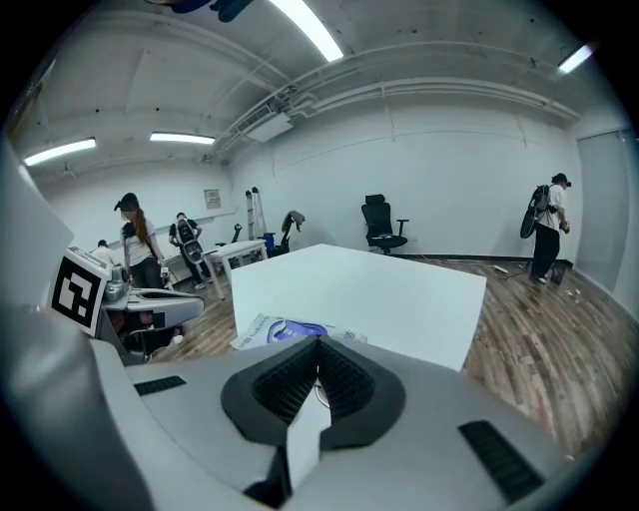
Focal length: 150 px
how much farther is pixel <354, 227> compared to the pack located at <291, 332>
Depth difference is 8.3 ft.
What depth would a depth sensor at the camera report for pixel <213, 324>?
It's 4.8 ft away.
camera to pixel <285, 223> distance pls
Depth: 8.7 ft.
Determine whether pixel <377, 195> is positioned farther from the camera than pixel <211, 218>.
No
